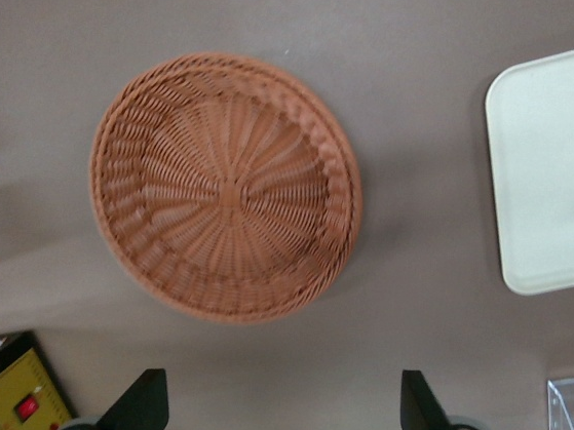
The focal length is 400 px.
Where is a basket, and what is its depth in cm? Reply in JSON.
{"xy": [226, 194], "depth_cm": 46.1}
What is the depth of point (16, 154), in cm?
47.2
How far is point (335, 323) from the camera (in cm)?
53.2
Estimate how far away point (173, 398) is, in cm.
59.4
